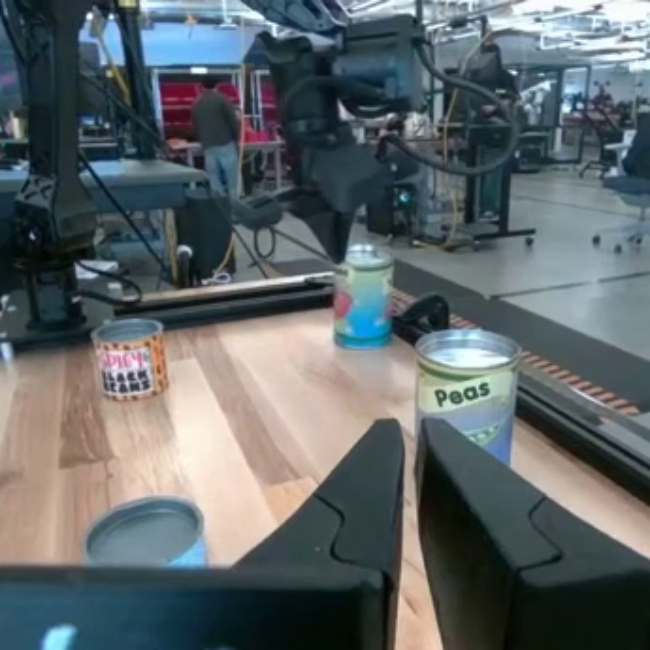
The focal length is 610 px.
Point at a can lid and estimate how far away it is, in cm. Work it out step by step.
Pixel: (468, 349)
Edges: (417, 349), (519, 349)
Apparent size = 519 - 417 = 102 px
True size ≈ 6.7 cm
Depth = focal length · true size / apparent size = 610 · 6.7 / 102 = 40.1 cm
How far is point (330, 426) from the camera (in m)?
0.514
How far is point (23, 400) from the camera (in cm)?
56.8
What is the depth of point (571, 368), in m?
2.644
